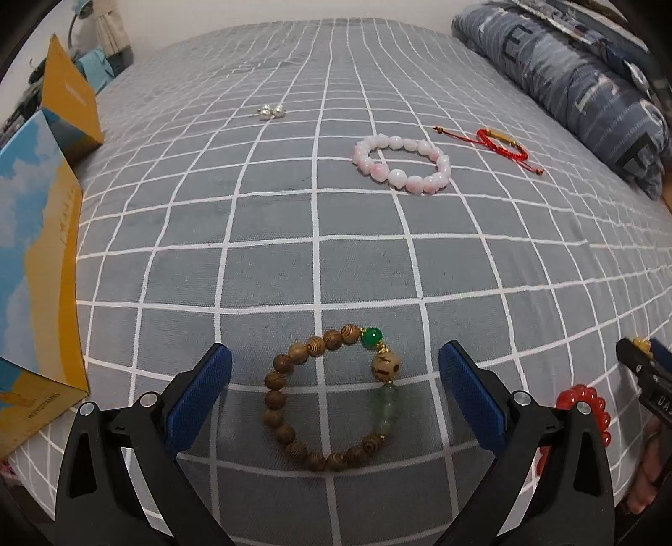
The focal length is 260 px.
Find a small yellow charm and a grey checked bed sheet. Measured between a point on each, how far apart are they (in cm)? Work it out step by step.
Small yellow charm: at (386, 364), depth ≈ 10.0 cm
Grey checked bed sheet: at (232, 228), depth ≈ 13.7 cm
Difference across the image ≈ 10.1 cm
Depth difference = 13.7 - 10.0 = 3.7 cm
Total distance = √(difference across the image² + depth difference²) = √(10.1² + 3.7²) = 10.8 cm
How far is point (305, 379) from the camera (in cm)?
9.9
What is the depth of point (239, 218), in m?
0.141
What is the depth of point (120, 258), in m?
0.127
